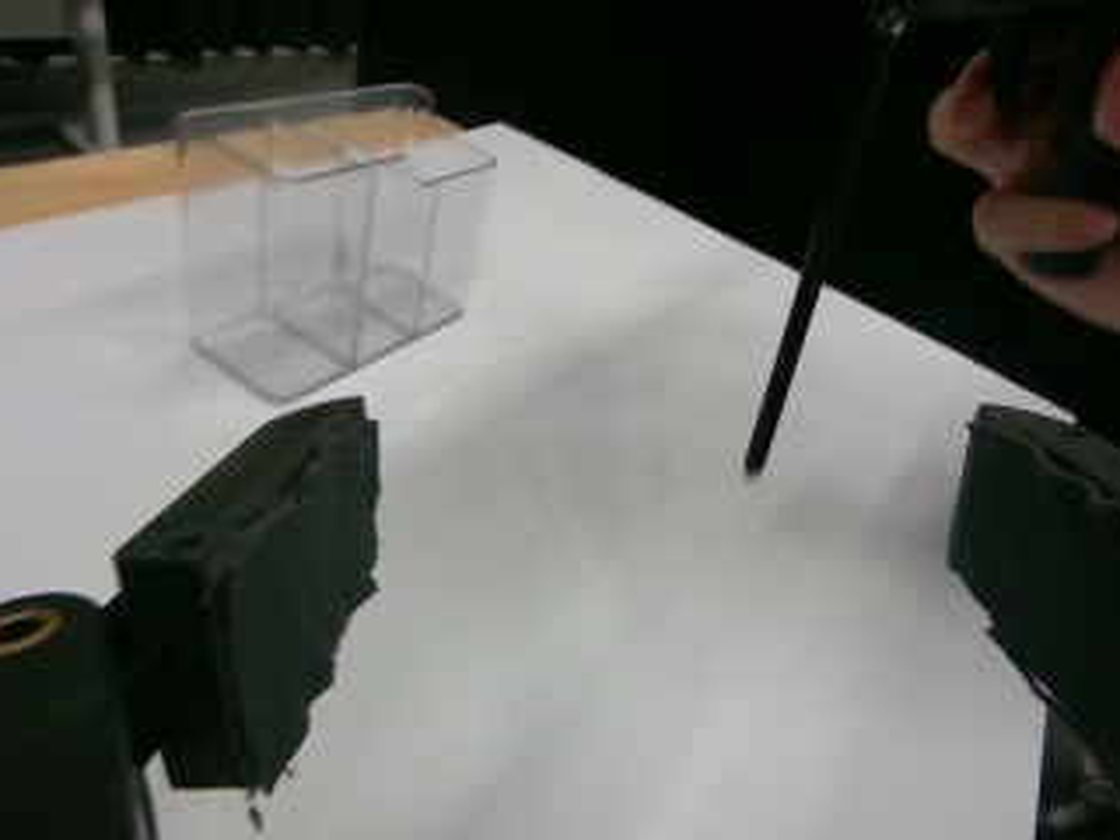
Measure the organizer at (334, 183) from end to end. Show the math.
Real size ~ 13.2 cm
Opposite edges: (186, 262), (481, 225)
Apparent size = sqrt((481 - 186)**2 + (262 - 225)**2) = 297 px
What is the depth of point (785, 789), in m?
0.249
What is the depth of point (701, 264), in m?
0.540
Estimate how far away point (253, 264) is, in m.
0.290
